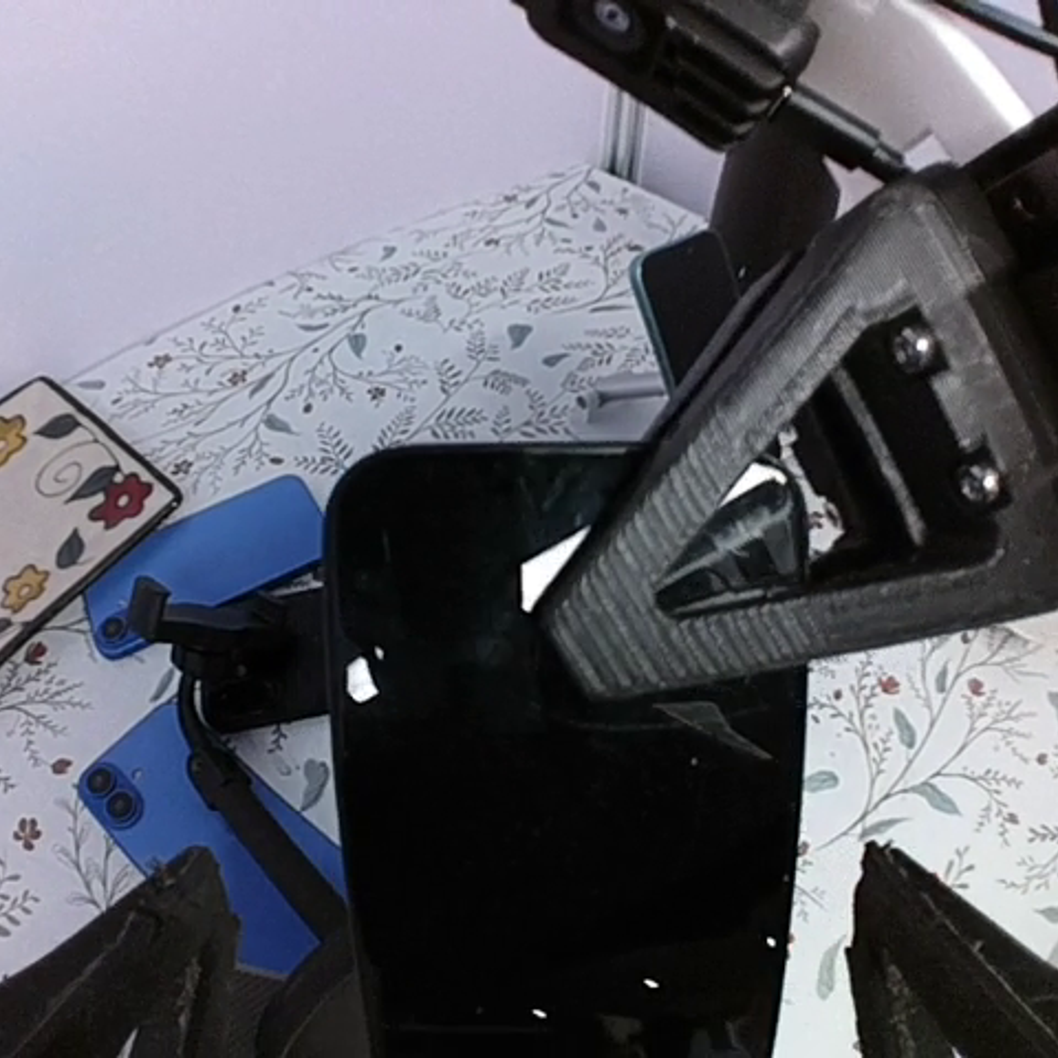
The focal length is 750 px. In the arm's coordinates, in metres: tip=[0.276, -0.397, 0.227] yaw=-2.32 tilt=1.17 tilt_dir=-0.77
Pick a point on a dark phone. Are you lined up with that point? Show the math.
Dark phone: pixel (574, 860)
Going straight down, the gripper lands at: (537, 914)
Gap right in the picture ≈ 0.005 m
Gap up in the picture ≈ 0.008 m
Picture right, in the arm's axes = (cos(yaw), sin(yaw)) = (cos(-2.32), sin(-2.32)) = (-0.681, -0.732)
Picture up, in the arm's axes = (-sin(yaw), cos(yaw)) = (0.732, -0.681)
Move = gap right × picture right + gap up × picture up = 0.005 × (-0.681, -0.732) + 0.008 × (0.732, -0.681) = (0.002, -0.009) m
Goal = tip + move = (0.276, -0.397) + (0.002, -0.009) = (0.278, -0.406) m
Length of the move = √(0.002² + (-0.009)²) = 0.009 m
Lined up (within 0.02 m)? 0.009 < 0.02, so yes
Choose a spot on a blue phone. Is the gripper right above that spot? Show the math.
Blue phone: pixel (142, 794)
Going straight down, the gripper lands at: (537, 914)
Gap right in the picture ≈ -0.169 m
Gap up in the picture ≈ 0.078 m
Picture right, in the arm's axes = (cos(yaw), sin(yaw)) = (cos(-2.32), sin(-2.32)) = (-0.681, -0.732)
Picture up, in the arm's axes = (-sin(yaw), cos(yaw)) = (0.732, -0.681)
Move = gap right × picture right + gap up × picture up = -0.169 × (-0.681, -0.732) + 0.078 × (0.732, -0.681) = (0.172, 0.071) m
Goal = tip + move = (0.276, -0.397) + (0.172, 0.071) = (0.448, -0.326) m
Length of the move = √(0.172² + 0.071²) = 0.186 m
Lined up (within 0.02 m)? 0.186 ≥ 0.02, so no
